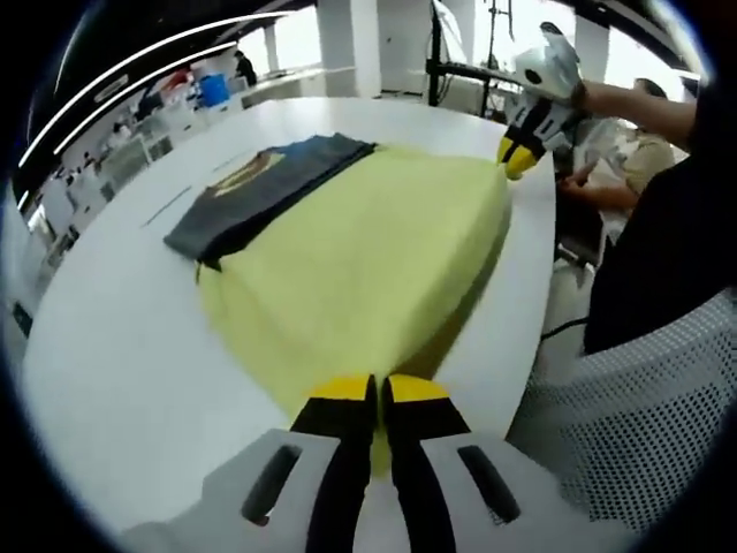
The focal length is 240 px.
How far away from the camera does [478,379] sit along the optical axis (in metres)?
0.143

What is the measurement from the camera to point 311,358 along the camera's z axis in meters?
0.152

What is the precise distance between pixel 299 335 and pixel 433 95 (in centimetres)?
93.0

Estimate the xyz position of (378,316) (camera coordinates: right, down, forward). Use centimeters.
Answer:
(0.0, 2.9, 15.9)

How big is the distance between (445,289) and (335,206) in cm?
16.2

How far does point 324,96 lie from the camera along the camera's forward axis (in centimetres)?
249.0

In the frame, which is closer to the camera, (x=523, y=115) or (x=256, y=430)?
(x=256, y=430)

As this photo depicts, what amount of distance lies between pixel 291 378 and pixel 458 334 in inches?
4.70

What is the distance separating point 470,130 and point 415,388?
524mm

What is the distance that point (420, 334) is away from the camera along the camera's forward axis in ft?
0.471

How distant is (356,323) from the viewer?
0.165m

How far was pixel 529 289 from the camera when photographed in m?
0.185

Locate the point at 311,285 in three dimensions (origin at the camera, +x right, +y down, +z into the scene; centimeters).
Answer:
(-5.4, 1.0, 19.3)

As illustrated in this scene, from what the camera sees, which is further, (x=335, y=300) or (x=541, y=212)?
(x=541, y=212)

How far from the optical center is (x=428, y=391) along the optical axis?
0.303 feet

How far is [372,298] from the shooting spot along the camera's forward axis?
0.176 m

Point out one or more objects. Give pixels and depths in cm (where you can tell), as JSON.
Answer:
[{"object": "folded dark blue garment", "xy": [271, 184], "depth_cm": 30.5}, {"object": "round white table", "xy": [104, 369]}]

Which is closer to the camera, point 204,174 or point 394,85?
point 204,174
